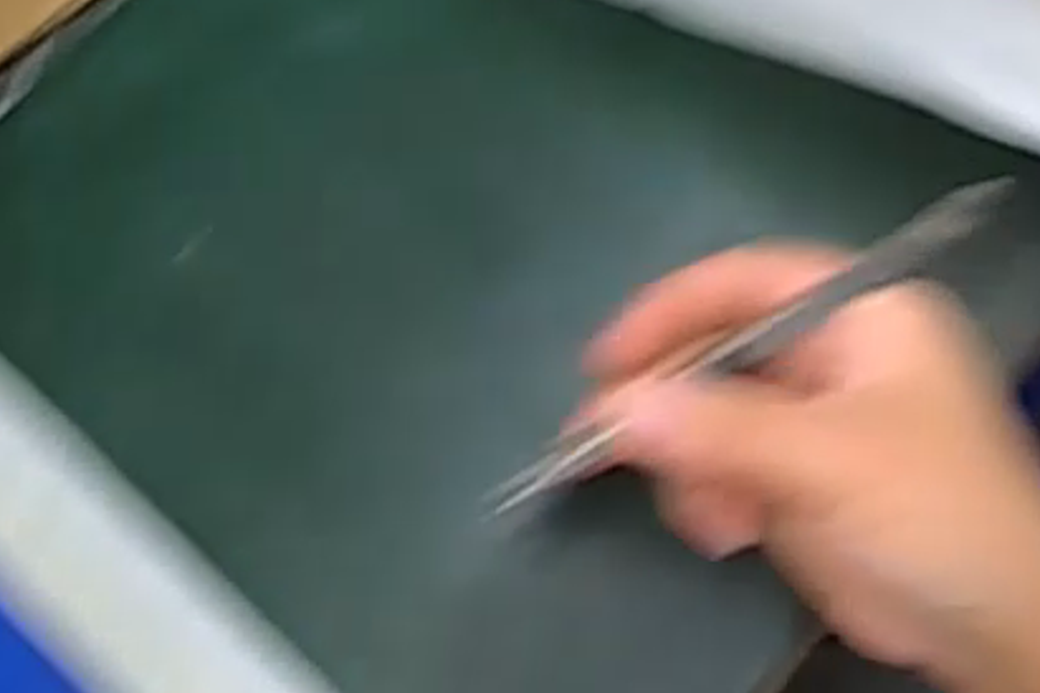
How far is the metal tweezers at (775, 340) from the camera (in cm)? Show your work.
Edges: (494, 510), (1018, 183)
Real span across the line of sight ≈ 14.0 cm
Apparent span = √((1018 - 494)² + (510 - 183)²) = 618 px
Focal length ≈ 1460 px
Depth = focal length · real span / apparent span = 1460 · 14.0 / 618 = 33.1 cm
